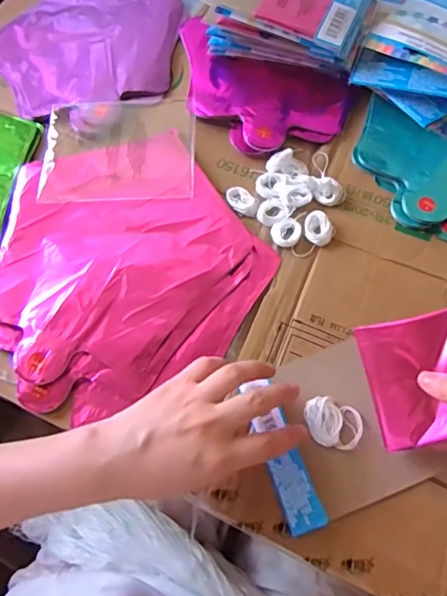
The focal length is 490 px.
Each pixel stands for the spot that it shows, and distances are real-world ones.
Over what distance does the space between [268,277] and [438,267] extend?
0.505ft

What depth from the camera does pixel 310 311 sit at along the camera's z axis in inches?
17.20

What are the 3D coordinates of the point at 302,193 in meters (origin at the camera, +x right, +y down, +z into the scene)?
(0.077, -0.105, 0.463)

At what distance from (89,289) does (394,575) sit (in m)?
0.32

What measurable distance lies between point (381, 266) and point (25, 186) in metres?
0.36

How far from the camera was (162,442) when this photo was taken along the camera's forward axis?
34.4 cm

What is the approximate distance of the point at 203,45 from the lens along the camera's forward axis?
546 mm

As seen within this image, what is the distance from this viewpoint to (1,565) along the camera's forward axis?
21.79 inches

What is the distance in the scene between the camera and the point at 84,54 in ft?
1.77

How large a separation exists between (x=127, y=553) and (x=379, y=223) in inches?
15.76

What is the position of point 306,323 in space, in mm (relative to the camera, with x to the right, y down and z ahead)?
(72, 18, 435)

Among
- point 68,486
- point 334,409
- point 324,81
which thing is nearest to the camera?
point 68,486

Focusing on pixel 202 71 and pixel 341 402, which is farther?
pixel 202 71

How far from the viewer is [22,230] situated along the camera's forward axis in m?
0.46

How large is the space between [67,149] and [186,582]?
1.409ft

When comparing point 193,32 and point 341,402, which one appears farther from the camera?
point 193,32

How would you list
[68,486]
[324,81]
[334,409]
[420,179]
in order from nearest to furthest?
1. [68,486]
2. [334,409]
3. [420,179]
4. [324,81]

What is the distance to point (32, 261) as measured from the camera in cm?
44.9

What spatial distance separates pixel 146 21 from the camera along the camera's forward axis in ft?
1.86

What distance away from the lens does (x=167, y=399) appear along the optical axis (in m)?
0.36

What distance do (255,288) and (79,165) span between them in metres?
0.22

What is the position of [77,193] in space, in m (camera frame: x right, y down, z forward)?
(-0.148, -0.108, 0.480)
